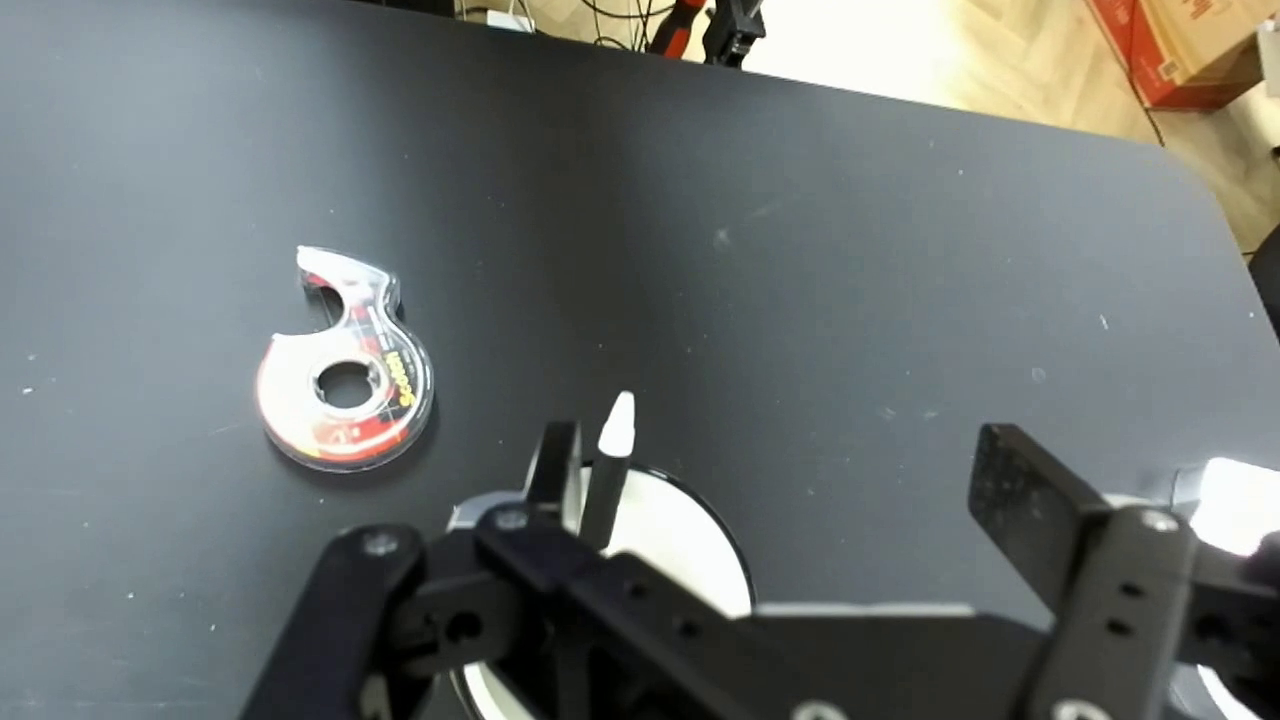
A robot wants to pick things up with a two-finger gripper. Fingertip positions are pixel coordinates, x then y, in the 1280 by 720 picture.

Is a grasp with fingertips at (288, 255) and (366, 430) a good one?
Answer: No

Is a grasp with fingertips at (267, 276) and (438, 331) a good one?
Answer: Yes

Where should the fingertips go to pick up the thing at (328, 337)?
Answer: [[246, 347], [459, 390]]

